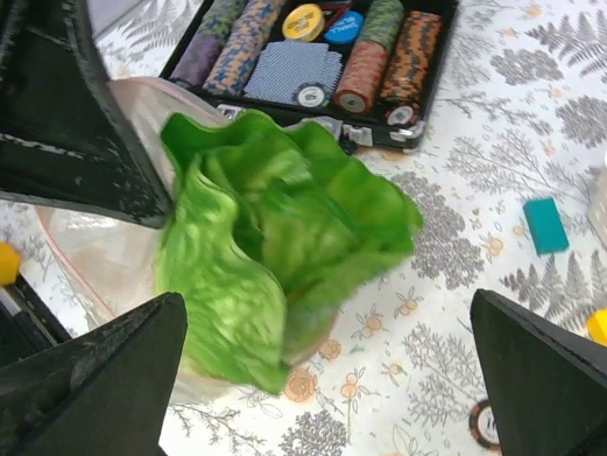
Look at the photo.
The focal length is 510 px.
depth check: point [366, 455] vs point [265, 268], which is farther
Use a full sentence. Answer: Out of point [366, 455] and point [265, 268], the one further from the camera is point [366, 455].
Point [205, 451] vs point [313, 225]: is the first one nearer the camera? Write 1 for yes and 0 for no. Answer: 0
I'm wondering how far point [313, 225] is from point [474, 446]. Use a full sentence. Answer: The distance separating point [474, 446] and point [313, 225] is roughly 270 mm.
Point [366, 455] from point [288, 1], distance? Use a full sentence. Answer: The distance from point [366, 455] to point [288, 1] is 502 mm.
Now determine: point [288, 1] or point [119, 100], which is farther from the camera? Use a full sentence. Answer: Of point [288, 1] and point [119, 100], the one farther from the camera is point [288, 1].
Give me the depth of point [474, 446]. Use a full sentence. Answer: Relative to the camera, point [474, 446] sits at a depth of 375 mm.
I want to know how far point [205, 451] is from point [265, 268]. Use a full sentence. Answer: distance from point [205, 451] to point [265, 268] is roughly 285 mm
